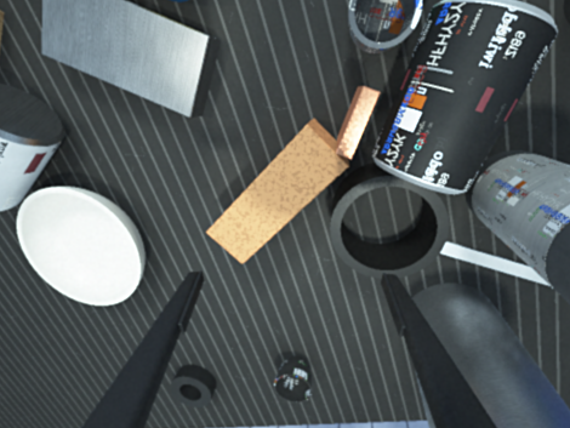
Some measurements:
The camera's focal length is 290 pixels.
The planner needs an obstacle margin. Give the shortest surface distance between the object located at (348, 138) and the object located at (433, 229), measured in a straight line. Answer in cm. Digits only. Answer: 2.6
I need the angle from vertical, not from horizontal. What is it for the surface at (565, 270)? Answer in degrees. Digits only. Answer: 0
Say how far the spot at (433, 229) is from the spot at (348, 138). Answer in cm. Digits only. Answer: 11.4
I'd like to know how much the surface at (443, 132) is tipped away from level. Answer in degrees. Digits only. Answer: 12
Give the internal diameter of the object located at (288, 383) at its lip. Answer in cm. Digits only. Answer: 4.3
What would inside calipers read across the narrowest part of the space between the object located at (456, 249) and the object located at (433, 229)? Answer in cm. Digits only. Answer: 0.9
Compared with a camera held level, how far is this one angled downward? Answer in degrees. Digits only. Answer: 65
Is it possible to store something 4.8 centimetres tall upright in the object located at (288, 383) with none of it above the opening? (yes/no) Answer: no
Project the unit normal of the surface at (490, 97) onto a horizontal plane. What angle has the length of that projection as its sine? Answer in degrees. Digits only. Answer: 13
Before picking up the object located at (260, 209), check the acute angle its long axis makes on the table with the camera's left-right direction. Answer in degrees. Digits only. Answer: 47
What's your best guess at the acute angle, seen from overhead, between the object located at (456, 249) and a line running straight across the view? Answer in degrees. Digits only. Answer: 14
